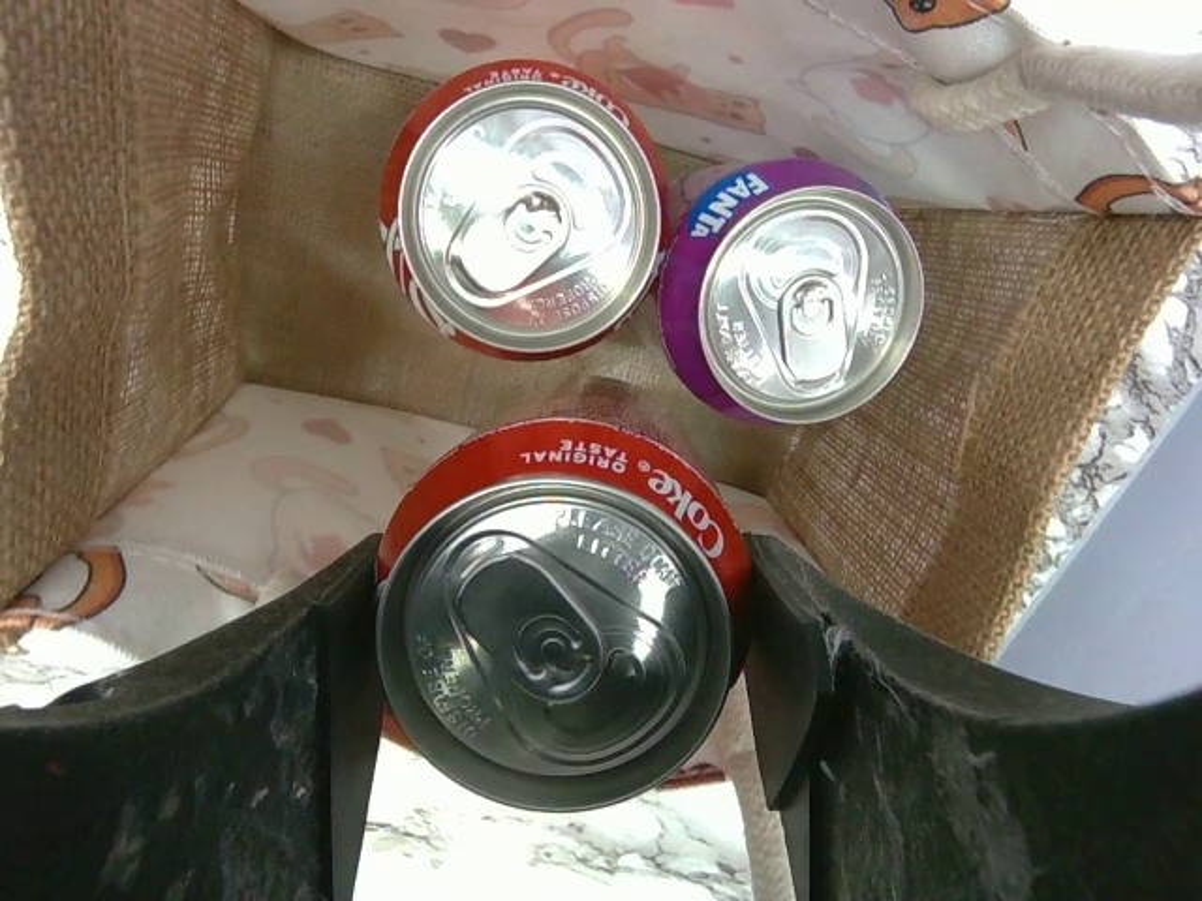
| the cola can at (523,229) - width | 59 mm. |
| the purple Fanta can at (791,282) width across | 61 mm. |
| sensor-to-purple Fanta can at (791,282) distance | 168 mm. |
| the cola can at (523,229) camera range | 151 mm. |
